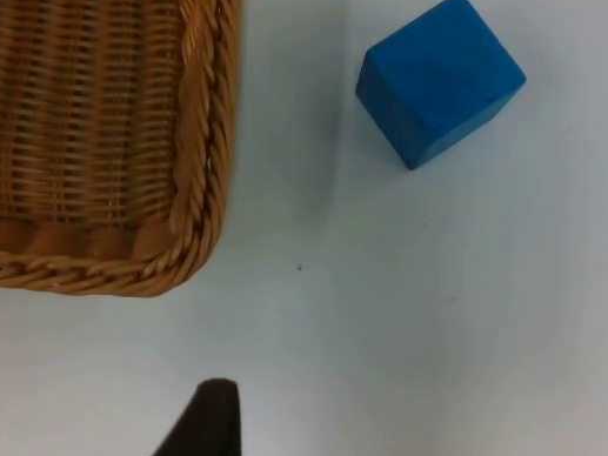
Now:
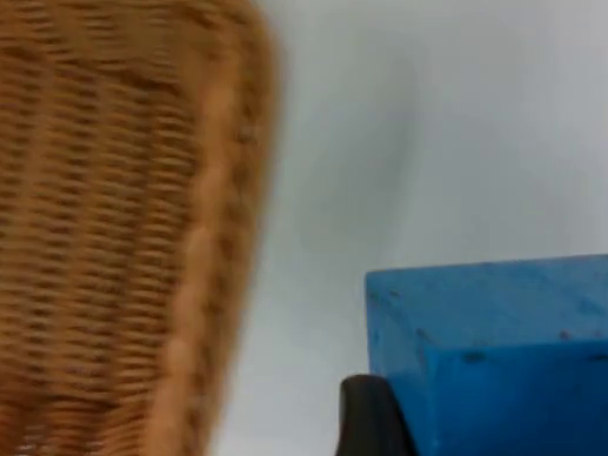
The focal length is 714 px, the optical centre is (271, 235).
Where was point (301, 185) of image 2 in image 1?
[270, 38]
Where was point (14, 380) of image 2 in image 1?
[54, 217]
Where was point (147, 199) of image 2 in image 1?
[147, 58]
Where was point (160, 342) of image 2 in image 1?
[170, 168]
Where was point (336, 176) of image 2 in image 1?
[297, 28]
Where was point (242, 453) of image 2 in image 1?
[252, 257]
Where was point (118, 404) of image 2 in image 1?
[142, 224]
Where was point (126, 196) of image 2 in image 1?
[129, 60]
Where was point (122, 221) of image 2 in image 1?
[129, 78]
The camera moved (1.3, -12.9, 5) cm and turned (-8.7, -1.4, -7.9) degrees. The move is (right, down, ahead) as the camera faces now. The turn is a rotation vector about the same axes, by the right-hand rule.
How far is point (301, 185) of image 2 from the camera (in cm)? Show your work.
Match in image 1: (270, 38)
Lens distortion: small
Without the rotation = (270, 38) rotated by (8.7, 1.4, 7.9) degrees = (324, -81)
Parallax in y = -81 - 185 = -266 px
Pixels from centre = -81 - 235 = -316 px
Depth = (focal length * move down - pixels from centre * move ahead) / parallax = (714 * (-12.9) - (-316) * 5) / (-266) = (-9210.6 - (-1580)) / (-266) = -7630.6 / (-266) = 28.7 cm
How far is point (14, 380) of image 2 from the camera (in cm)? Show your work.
Match in image 1: (54, 217)
Lens distortion: small
Without the rotation = (54, 217) rotated by (8.7, 1.4, 7.9) degrees = (81, 79)
Parallax in y = 79 - 380 = -301 px
Pixels from centre = 79 - 235 = -156 px
Depth = (focal length * move down - pixels from centre * move ahead) / parallax = (714 * (-12.9) - (-156) * 5) / (-301) = (-9210.6 - (-780)) / (-301) = -8430.6 / (-301) = 28.0 cm
